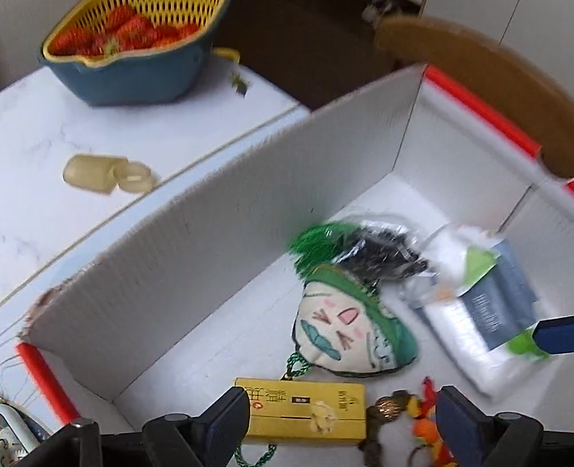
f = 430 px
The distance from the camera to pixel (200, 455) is 4.0 inches.
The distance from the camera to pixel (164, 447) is 3.4 inches.
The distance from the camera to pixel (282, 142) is 8.6 inches.
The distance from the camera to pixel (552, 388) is 9.3 inches.
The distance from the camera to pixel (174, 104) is 15.6 inches.
